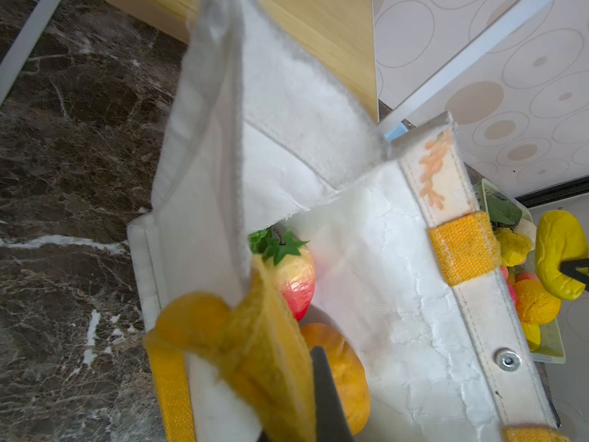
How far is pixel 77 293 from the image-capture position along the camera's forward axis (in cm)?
21.3

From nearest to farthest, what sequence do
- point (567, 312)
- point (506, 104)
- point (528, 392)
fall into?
point (528, 392), point (506, 104), point (567, 312)

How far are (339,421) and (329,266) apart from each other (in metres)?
0.170

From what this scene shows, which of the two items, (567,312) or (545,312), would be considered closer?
(545,312)

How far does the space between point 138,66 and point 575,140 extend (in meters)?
0.873

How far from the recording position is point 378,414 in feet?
0.741

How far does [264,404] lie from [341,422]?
21mm

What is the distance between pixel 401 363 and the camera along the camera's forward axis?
0.682ft

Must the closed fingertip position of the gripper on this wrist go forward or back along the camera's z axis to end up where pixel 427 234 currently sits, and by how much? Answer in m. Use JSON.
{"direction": "forward", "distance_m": 0.065}

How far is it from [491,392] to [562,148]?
2.318 ft

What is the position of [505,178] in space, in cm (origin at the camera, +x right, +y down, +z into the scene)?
(61.9, -11.8, 69.7)

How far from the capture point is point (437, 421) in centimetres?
19.7

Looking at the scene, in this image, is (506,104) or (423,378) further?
(506,104)

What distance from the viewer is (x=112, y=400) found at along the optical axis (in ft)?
0.676

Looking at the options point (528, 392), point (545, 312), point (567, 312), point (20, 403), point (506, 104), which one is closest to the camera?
point (528, 392)

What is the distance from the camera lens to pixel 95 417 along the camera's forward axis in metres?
0.199

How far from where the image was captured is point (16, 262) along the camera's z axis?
0.660ft

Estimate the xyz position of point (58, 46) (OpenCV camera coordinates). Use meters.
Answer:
(-0.236, -0.164, 0.254)

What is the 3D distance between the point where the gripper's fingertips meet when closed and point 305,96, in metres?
0.092

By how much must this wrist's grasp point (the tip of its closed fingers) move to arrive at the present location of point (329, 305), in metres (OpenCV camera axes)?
(0.032, 0.027, 0.148)

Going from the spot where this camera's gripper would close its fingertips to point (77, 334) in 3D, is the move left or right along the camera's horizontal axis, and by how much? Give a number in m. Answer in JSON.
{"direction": "left", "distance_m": 0.179}

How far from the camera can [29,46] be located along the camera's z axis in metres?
0.242

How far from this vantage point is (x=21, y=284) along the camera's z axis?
199mm

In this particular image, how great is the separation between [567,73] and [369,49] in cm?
48.7

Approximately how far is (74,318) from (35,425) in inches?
2.68

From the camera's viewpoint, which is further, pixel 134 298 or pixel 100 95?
pixel 100 95

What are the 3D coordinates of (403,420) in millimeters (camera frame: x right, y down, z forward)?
(96, 164, 212)
